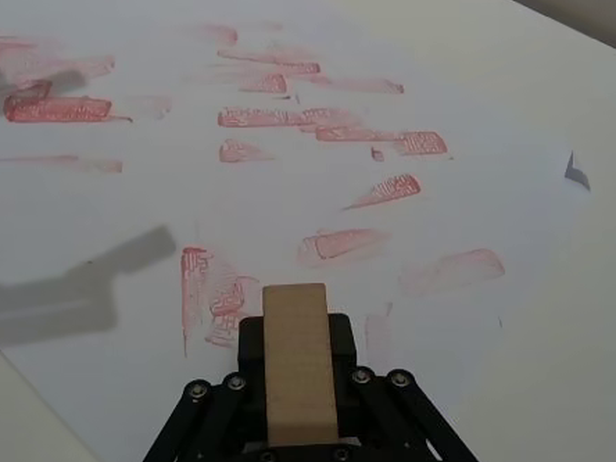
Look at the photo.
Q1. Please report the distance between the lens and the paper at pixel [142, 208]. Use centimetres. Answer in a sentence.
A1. Relative to the camera, the paper at pixel [142, 208] sits at a depth of 19.9 centimetres.

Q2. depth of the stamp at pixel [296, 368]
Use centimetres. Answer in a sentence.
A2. The camera is separated from the stamp at pixel [296, 368] by 14.5 centimetres.

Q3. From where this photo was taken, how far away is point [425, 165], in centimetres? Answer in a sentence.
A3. In this image, the depth of point [425, 165] is roughly 23.1 centimetres.

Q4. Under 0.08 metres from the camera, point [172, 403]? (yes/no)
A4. no

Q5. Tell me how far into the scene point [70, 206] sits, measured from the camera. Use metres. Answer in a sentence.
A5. The z-distance from the camera to point [70, 206] is 0.194 metres.

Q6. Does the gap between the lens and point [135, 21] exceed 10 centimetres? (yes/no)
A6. yes

